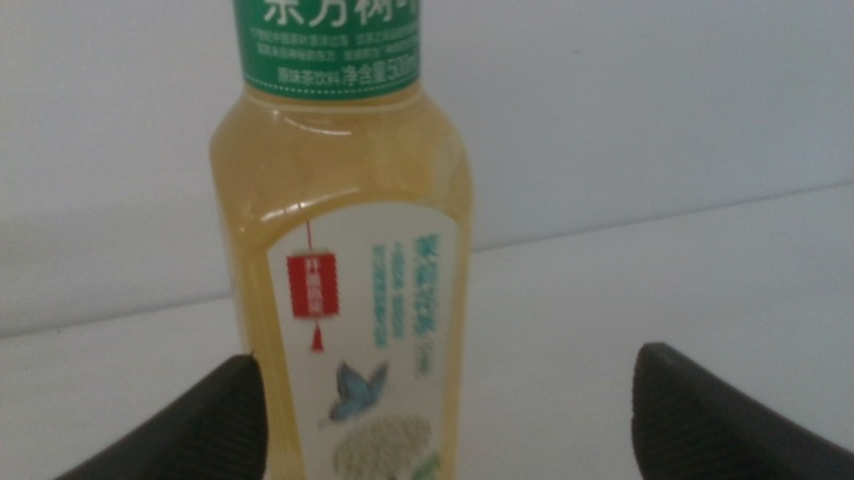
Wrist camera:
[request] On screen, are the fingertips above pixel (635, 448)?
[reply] Yes.
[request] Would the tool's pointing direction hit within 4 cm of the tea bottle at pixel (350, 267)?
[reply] yes
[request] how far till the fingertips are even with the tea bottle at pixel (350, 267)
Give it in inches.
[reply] Roughly 1.2 in ahead of the tips.
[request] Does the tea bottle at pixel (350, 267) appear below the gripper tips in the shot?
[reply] No.
